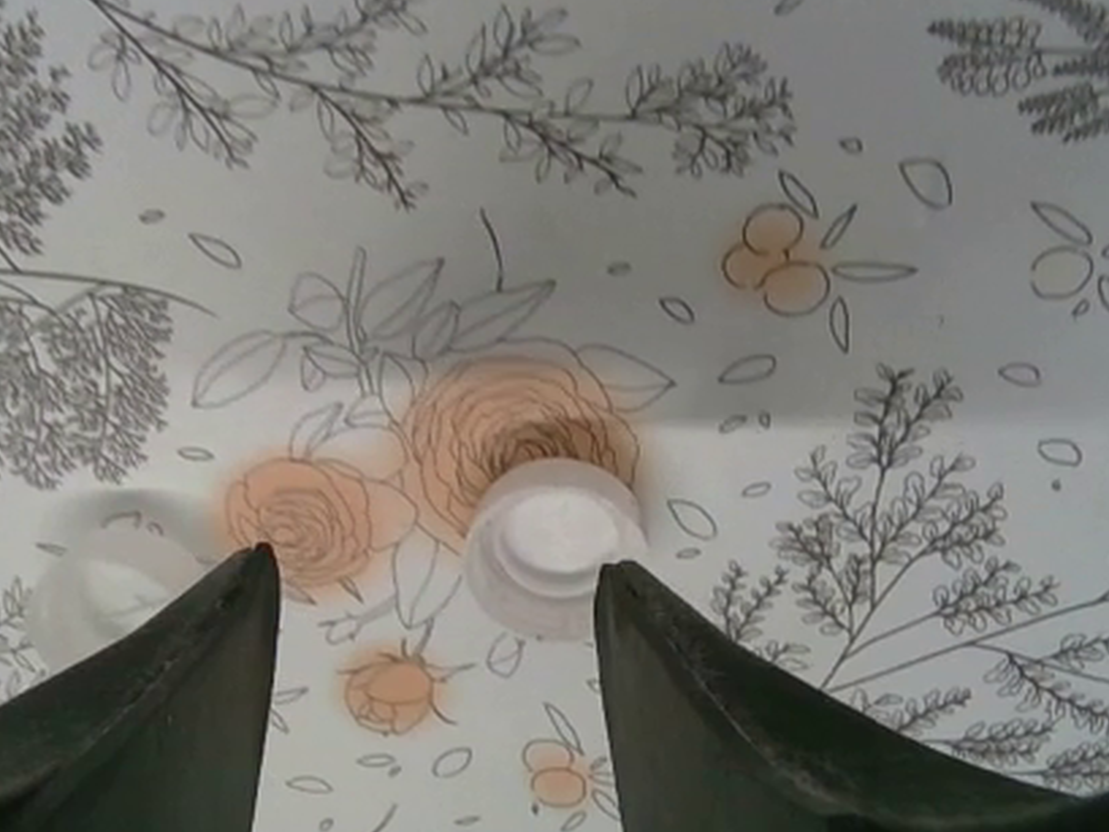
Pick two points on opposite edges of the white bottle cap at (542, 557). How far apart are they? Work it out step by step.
True size ≈ 3.1 cm
Edge pixels: (499, 623), (601, 469)
Apparent size = √((601 - 499)² + (623 - 469)²) = 185 px
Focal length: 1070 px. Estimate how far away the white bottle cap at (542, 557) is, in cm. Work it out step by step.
Depth = focal length · true size / apparent size = 1070 · 3.1 / 185 = 17.9 cm
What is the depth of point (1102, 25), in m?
0.138
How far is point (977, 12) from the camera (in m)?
0.139
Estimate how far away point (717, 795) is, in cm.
8.3
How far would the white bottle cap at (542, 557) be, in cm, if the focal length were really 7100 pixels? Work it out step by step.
Depth = focal length · true size / apparent size = 7100 · 3.1 / 185 = 119.0 cm
